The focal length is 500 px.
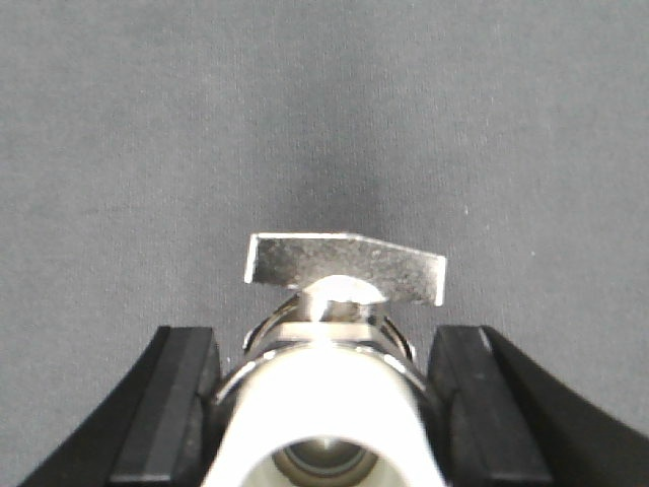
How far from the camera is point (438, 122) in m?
0.35

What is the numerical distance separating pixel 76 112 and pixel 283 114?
14.6 centimetres

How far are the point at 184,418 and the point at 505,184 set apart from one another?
30.2 cm

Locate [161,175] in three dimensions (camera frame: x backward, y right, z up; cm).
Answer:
(-34.7, -11.1, 3.6)

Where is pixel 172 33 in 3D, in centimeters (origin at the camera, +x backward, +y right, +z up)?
(-37.1, -11.1, 14.2)

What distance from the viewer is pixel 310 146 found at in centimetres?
35.1

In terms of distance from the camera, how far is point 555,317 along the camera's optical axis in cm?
31.8

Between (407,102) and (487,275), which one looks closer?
(487,275)

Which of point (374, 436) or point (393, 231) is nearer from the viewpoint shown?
point (374, 436)

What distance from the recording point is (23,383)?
1.038ft

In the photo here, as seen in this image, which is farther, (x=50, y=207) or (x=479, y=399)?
(x=50, y=207)

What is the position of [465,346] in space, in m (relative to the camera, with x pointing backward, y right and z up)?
(-0.100, 0.028, -0.024)

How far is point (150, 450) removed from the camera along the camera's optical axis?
3.00 inches

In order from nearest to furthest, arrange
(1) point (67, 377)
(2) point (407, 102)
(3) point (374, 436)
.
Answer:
(3) point (374, 436) < (1) point (67, 377) < (2) point (407, 102)

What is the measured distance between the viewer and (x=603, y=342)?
314 millimetres

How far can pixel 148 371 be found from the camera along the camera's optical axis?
9.5 cm

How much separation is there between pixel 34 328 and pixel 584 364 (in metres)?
0.34

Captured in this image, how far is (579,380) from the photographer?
30.9 centimetres

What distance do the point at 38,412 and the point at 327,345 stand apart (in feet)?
0.95

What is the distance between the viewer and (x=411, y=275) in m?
0.12

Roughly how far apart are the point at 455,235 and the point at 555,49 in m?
0.16

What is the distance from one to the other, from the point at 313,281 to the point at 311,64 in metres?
0.28

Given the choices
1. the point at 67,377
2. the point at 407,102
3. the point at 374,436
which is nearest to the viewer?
the point at 374,436
